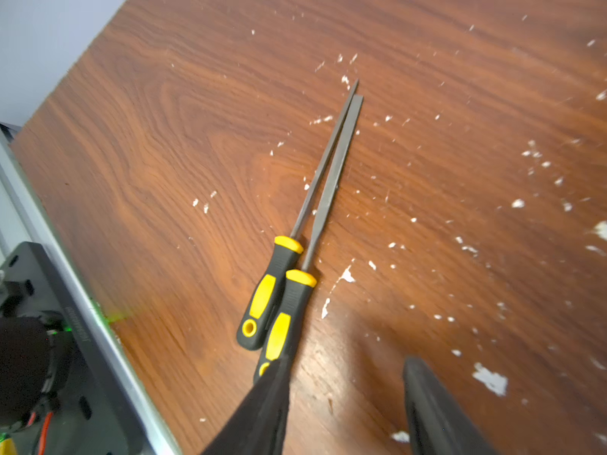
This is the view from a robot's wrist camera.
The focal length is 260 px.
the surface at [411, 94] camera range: 0.165 metres
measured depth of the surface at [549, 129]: 0.128 metres
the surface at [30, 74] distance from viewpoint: 0.348 metres
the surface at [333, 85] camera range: 0.190 metres
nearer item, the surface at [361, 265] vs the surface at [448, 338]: The surface at [448, 338]
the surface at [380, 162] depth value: 0.160 metres
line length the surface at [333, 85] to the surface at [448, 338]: 0.173 metres
